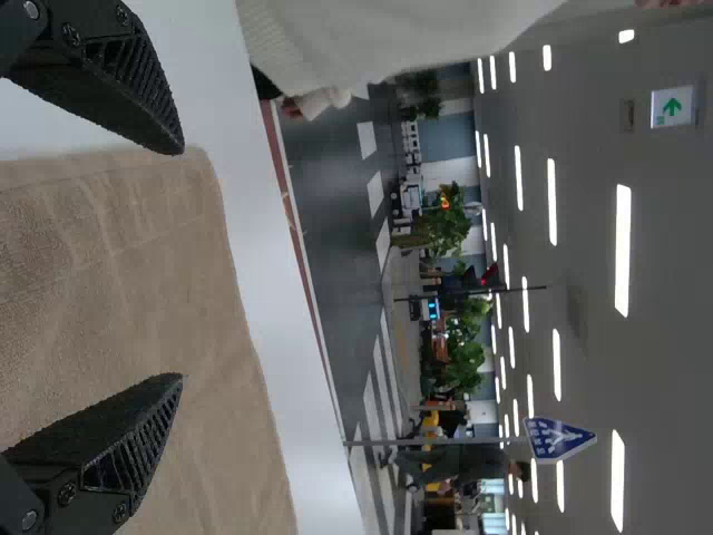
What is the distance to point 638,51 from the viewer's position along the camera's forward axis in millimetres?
3392

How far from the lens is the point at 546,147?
6495 mm

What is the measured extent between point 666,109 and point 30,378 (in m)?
3.419

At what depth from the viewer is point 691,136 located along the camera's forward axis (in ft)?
9.386

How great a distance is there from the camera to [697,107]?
8.794ft

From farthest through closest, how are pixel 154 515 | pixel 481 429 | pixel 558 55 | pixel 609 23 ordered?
pixel 481 429
pixel 558 55
pixel 609 23
pixel 154 515

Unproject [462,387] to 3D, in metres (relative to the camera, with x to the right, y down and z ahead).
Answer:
(2.313, 2.680, 9.431)

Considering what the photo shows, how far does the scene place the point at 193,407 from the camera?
390 millimetres

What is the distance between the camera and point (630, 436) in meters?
4.453

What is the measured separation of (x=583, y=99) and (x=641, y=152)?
1.456 metres

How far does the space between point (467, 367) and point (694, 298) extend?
6821 mm

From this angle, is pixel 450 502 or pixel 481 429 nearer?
pixel 450 502

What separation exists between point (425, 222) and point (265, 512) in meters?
9.439

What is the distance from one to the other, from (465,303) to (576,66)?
611.6cm

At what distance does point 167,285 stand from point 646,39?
13.422 feet

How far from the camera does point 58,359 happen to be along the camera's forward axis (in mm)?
257

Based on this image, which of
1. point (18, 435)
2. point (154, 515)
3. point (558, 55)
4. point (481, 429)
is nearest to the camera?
point (18, 435)

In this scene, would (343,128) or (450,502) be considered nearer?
(343,128)

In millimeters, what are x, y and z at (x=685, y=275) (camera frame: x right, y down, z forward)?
(2378, 91, 3121)

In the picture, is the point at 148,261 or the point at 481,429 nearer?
the point at 148,261

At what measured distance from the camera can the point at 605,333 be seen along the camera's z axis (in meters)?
4.877

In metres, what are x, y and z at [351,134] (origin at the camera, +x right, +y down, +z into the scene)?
(-0.058, -1.762, 5.979)

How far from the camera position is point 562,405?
23.335ft
